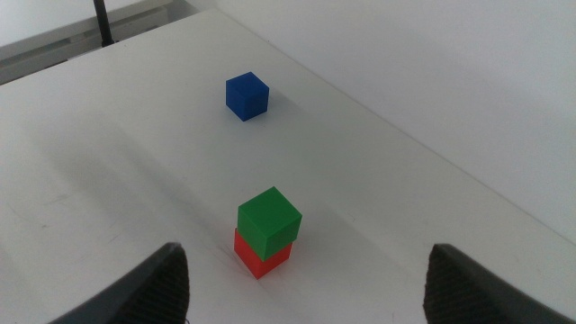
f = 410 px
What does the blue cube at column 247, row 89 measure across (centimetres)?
7.4 centimeters
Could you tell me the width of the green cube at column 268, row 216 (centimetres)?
6.7 centimeters
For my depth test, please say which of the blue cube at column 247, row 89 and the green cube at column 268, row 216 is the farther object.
the blue cube
